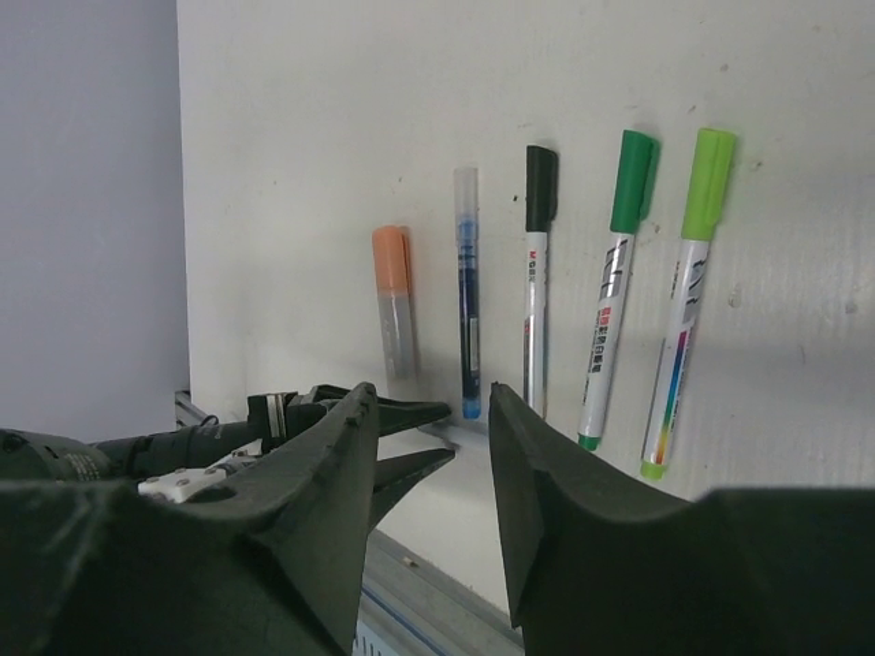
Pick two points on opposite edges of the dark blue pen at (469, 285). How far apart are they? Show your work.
Actual span ≈ 14.0 cm
Opposite edges: (465, 168), (474, 418)
Span in pixels = √((474 − 465)² + (418 − 168)²) = 250 px
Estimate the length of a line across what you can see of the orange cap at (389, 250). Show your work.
Actual span ≈ 4.1 cm
Opposite edges: (388, 226), (392, 291)
Span in pixels = √((392 − 388)² + (291 − 226)²) = 65 px
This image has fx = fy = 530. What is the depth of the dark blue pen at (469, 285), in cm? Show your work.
Depth = focal length × actual span / span in pixels = 530 × 14.0 / 250 = 29.7 cm
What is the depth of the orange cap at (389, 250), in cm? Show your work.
Depth = focal length × actual span / span in pixels = 530 × 4.1 / 65 = 33.4 cm
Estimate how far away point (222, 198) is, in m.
0.602
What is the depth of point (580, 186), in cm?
24.7
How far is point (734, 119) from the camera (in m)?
0.195
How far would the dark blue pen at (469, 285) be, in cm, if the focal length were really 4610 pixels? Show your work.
Depth = focal length × actual span / span in pixels = 4610 × 14.0 / 250 = 258.2 cm
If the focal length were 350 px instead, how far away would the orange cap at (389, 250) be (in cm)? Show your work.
Depth = focal length × actual span / span in pixels = 350 × 4.1 / 65 = 22.1 cm
